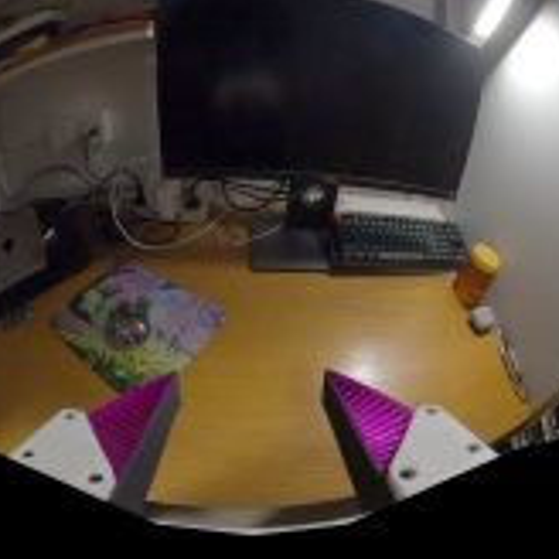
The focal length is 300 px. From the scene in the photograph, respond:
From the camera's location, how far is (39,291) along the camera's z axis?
1.449 ft

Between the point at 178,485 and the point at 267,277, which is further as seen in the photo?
the point at 267,277

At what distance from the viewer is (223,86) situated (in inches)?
13.93

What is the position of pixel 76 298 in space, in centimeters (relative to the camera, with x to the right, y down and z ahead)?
(-37.4, 4.0, 46.2)

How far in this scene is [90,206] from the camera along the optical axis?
2.148ft

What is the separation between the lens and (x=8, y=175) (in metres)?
0.58

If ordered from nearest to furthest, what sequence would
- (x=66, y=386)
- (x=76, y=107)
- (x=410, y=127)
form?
(x=66, y=386) → (x=410, y=127) → (x=76, y=107)

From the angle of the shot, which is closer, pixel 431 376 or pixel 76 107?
pixel 431 376

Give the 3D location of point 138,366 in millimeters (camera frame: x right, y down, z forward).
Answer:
(-208, 133, 396)

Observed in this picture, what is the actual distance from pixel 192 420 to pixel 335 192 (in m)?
0.50

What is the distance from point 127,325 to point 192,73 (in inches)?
15.18

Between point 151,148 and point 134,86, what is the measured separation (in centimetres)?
16.8

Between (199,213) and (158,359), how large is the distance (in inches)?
14.27

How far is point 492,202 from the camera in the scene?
532mm

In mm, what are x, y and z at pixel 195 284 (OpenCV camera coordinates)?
(-152, 10, 532)

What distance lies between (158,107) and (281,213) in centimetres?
40.0

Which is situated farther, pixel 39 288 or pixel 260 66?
pixel 39 288

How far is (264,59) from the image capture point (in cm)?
33.1

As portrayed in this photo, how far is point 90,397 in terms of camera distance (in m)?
0.34

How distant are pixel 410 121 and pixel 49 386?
0.72 metres

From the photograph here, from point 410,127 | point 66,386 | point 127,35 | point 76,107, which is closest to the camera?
point 127,35

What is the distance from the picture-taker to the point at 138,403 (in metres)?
0.11

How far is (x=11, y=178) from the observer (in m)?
0.59
